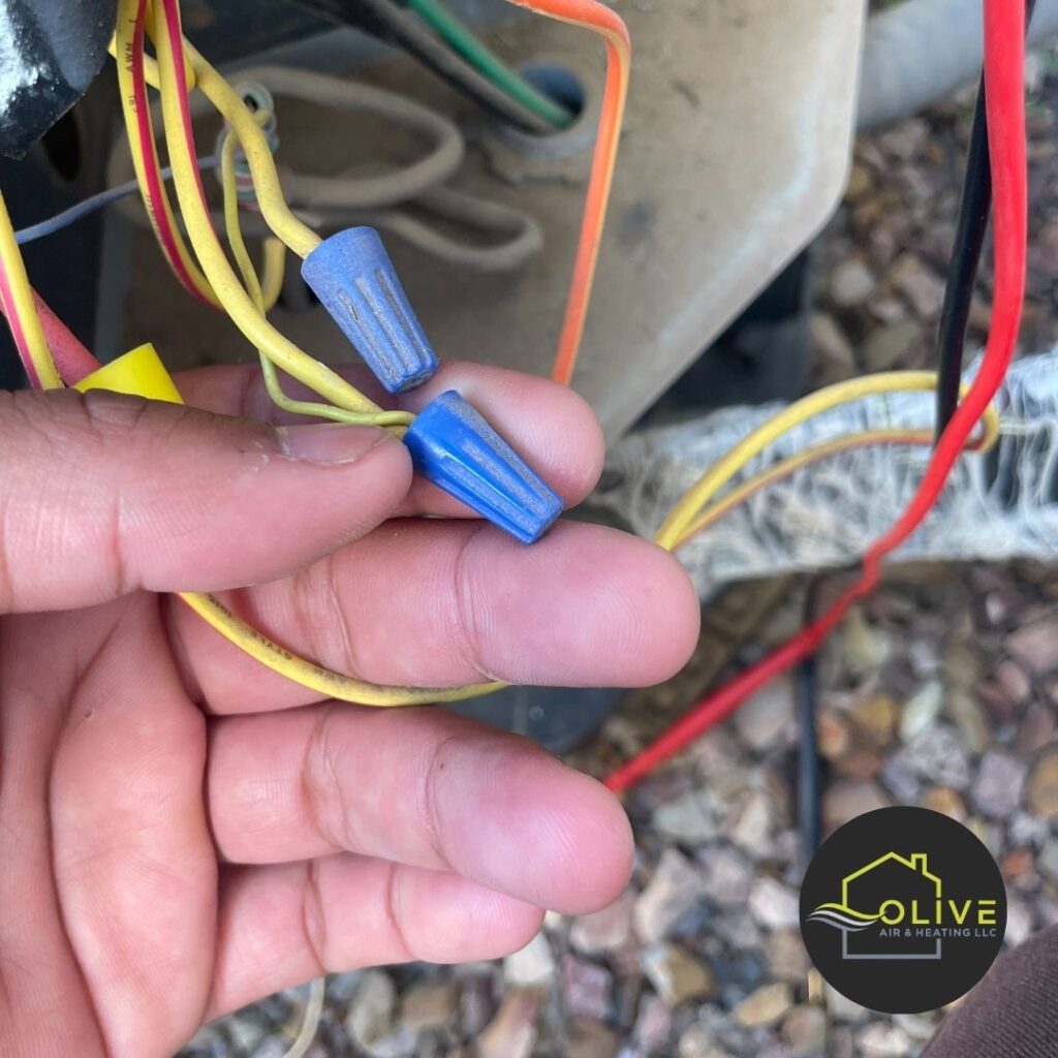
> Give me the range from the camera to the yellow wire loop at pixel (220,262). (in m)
~0.214 metres
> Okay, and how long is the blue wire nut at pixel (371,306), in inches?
~0.9 inches
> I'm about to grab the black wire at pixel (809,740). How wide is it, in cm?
~0.4 centimetres
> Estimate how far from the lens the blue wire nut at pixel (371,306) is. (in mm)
~214 millimetres
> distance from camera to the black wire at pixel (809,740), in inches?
~13.3 inches
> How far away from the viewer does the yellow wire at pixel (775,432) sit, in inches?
~10.4 inches
